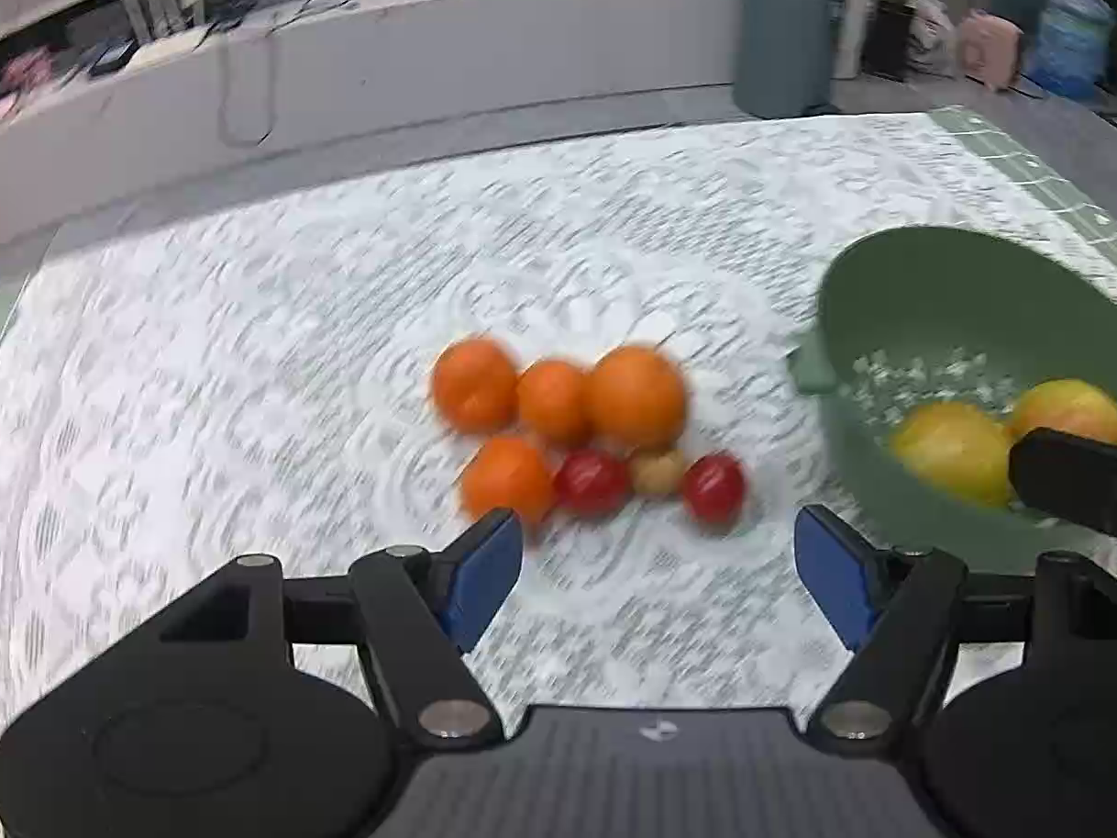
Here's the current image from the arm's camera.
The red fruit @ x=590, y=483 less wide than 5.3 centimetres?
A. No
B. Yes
B.
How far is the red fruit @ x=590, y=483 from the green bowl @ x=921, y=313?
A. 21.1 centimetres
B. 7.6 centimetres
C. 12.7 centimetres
A.
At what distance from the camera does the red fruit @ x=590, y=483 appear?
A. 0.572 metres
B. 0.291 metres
B.
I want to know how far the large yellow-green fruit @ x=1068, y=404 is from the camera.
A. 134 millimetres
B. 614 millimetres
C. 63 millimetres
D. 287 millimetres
D.
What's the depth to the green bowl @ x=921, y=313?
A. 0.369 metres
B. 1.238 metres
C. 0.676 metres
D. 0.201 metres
A.
